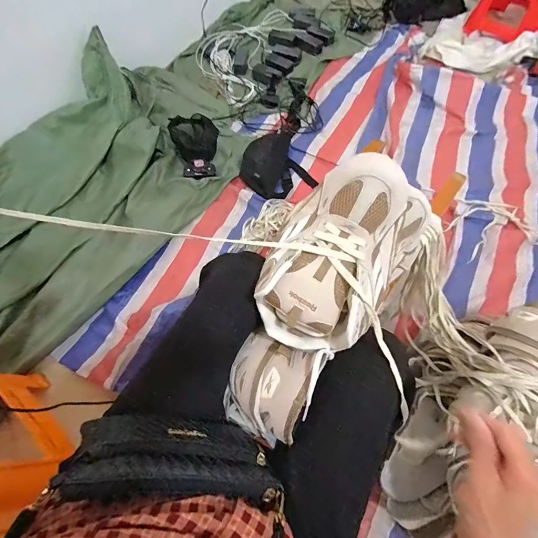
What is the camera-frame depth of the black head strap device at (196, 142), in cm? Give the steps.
Edges: (196, 113), (196, 179)
Actual span parallel to the image plane ~ 24.3 cm
Span in pixels = 179 - 113 = 66 px
Focal length ~ 320 px
Distance = focal length * actual span / span in pixels = 320 * 24.3 / 66 = 117.8 cm
